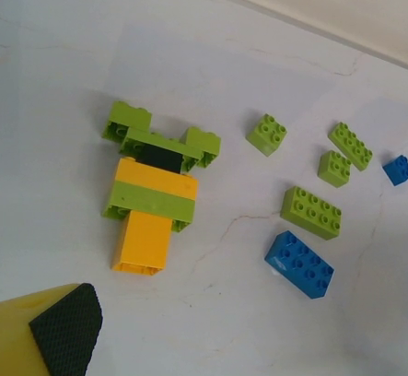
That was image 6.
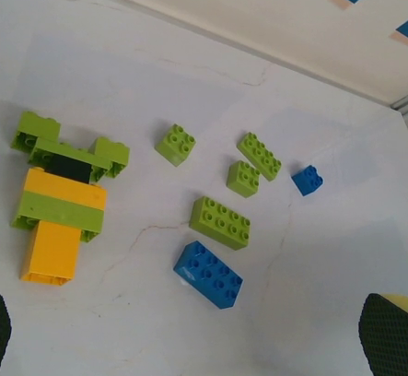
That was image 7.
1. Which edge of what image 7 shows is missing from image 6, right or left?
Right.
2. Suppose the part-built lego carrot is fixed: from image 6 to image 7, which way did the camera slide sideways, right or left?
Right.
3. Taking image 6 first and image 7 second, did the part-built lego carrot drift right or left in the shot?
Left.
